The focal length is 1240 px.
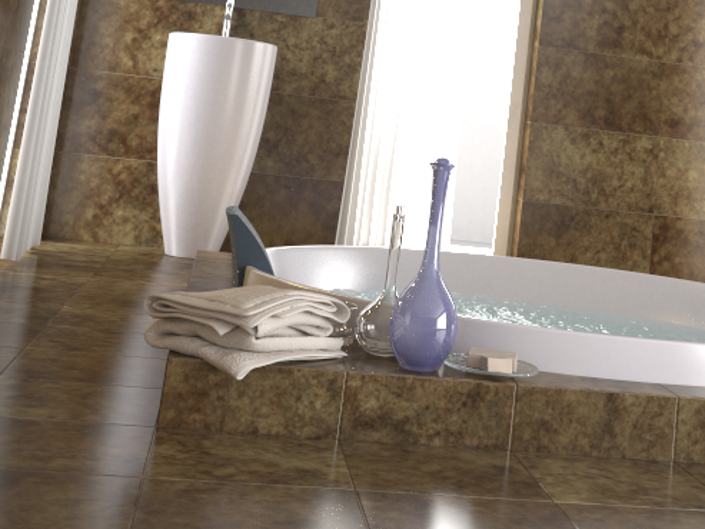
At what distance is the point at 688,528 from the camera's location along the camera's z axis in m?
2.16

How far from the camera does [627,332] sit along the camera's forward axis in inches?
151

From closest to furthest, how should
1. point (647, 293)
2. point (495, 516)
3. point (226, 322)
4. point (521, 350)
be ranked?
point (495, 516) → point (226, 322) → point (521, 350) → point (647, 293)

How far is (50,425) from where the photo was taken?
2.45 metres

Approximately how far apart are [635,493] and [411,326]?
52 cm

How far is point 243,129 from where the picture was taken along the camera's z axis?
525 centimetres

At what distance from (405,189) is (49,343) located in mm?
2730

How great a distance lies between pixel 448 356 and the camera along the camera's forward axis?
2.67m

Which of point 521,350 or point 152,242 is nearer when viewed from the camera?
point 521,350

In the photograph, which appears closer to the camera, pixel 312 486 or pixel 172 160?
pixel 312 486

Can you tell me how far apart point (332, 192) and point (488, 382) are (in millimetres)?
3211

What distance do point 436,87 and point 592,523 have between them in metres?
3.73

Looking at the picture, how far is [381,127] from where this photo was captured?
5.64 m

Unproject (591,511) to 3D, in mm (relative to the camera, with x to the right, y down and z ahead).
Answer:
(398, 394, 2205)

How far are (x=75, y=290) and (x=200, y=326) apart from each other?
66.9 inches

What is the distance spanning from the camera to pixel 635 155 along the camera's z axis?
19.1ft

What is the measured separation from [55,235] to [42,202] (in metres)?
0.61

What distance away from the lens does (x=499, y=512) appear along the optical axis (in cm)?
215

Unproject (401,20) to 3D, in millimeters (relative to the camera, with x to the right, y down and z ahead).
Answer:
(204, -1071, 5598)

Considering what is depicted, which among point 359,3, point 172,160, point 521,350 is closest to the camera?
point 521,350

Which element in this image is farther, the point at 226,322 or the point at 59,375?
the point at 59,375

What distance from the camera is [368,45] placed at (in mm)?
5598

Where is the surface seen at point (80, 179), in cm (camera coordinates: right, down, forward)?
(-116, -37, 559)
